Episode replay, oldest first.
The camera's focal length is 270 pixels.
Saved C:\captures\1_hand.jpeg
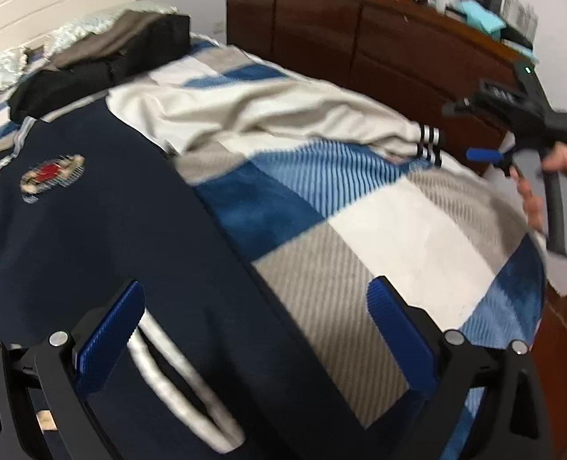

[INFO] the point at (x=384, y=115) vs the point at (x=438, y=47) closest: The point at (x=384, y=115)
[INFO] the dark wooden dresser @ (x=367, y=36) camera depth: 60.8 centimetres
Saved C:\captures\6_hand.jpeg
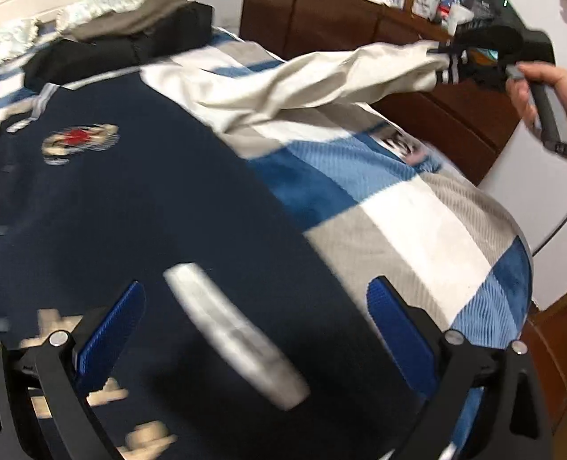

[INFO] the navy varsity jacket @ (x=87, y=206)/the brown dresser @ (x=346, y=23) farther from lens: The brown dresser
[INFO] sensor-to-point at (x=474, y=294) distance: 25.8 centimetres
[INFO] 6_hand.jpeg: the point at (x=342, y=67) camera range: 33.3 centimetres
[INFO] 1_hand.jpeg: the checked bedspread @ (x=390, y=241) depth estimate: 25.7 centimetres
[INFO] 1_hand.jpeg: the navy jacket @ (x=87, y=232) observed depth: 21.9 centimetres
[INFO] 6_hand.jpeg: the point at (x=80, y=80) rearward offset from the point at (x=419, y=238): 13.8 centimetres
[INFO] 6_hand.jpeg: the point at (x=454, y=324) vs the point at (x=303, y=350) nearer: The point at (x=303, y=350)
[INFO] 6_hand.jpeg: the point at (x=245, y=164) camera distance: 26.1 centimetres
